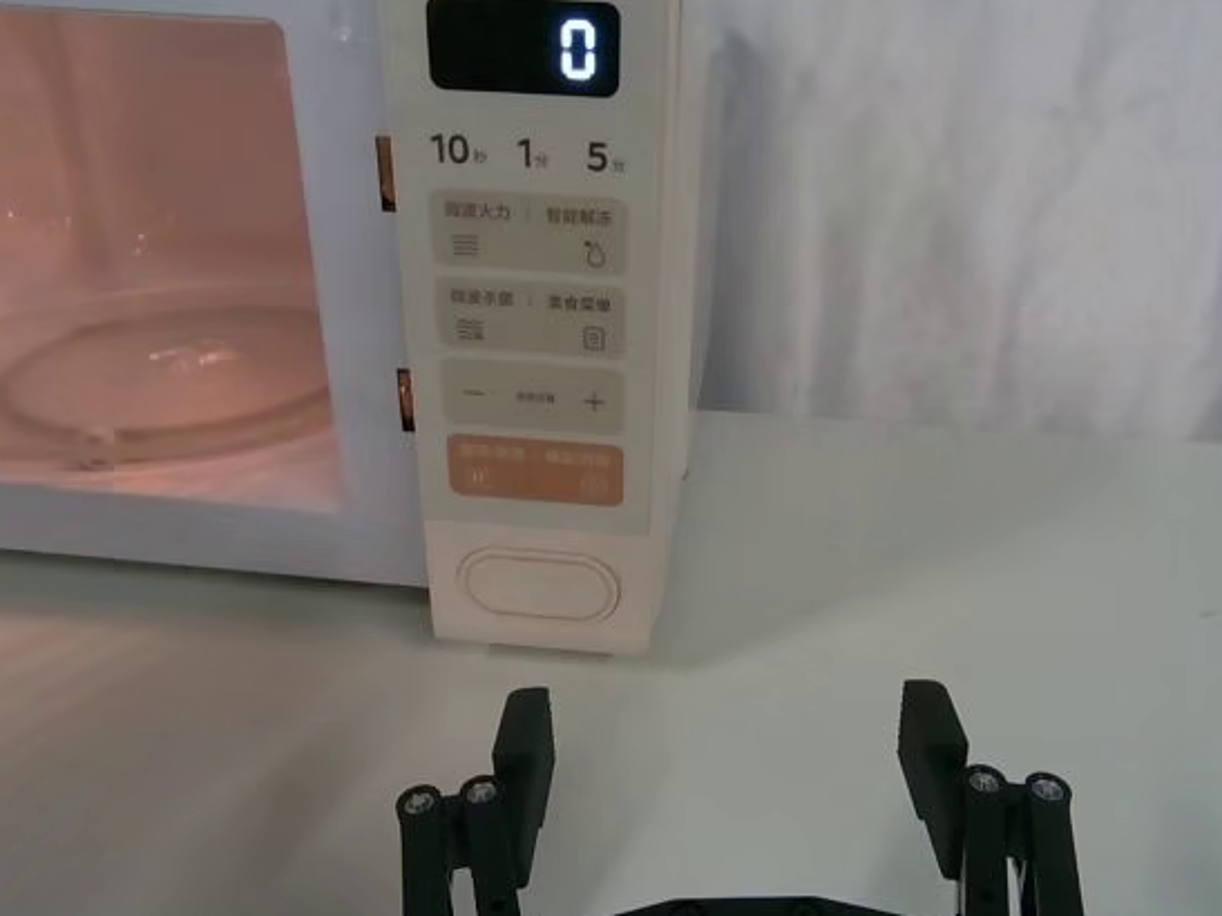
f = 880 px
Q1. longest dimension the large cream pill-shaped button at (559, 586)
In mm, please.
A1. That's around 58 mm.

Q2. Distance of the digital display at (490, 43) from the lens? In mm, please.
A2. That's 235 mm.

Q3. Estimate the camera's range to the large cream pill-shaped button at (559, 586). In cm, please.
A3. About 30.8 cm from the camera.

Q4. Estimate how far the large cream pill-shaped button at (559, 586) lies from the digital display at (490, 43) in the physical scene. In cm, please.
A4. About 17.5 cm, straight-line.

